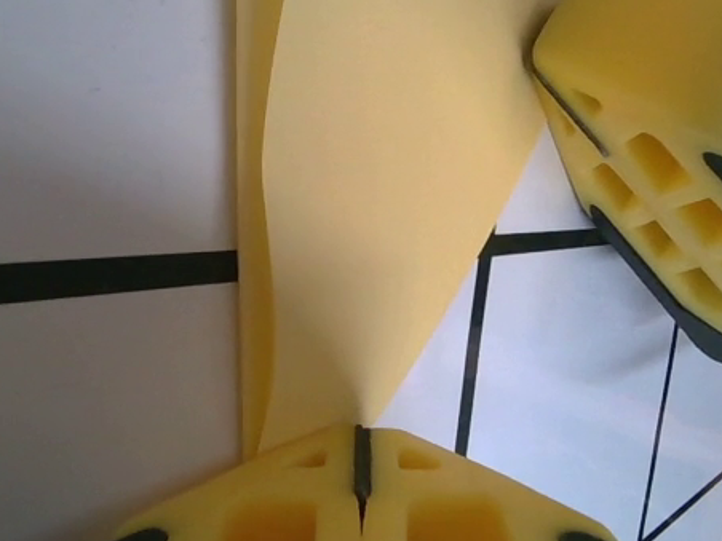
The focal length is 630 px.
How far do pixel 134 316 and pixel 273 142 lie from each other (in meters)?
0.026

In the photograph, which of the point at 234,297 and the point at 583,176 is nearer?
the point at 234,297

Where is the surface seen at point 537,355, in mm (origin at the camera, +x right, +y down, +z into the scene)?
(37, 18, 134)

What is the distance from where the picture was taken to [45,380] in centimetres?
6.5

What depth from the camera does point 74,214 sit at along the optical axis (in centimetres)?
6.3

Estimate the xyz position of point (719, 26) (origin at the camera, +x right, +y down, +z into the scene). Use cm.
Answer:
(5.0, -3.4, 8.6)

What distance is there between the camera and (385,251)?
95 mm

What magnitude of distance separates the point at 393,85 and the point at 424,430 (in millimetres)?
59

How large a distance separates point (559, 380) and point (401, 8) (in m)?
0.092

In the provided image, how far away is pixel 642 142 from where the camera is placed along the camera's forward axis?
0.320ft

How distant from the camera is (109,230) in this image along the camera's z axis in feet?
0.217

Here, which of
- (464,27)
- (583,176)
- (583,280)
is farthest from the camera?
(583,280)

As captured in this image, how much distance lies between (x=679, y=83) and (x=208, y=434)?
79mm

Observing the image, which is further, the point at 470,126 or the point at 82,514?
the point at 470,126

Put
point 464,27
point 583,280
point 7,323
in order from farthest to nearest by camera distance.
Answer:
point 583,280, point 464,27, point 7,323

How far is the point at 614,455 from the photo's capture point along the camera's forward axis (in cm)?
17.3

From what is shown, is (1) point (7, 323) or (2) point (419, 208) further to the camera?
(2) point (419, 208)

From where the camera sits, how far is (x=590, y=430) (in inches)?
6.28

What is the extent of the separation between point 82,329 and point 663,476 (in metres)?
0.195

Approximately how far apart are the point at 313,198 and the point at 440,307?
1.35 inches

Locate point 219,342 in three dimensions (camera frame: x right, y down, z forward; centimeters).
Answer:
(-1.7, 0.9, 7.9)

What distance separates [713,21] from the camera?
8.6 centimetres

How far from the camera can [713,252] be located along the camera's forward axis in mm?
99
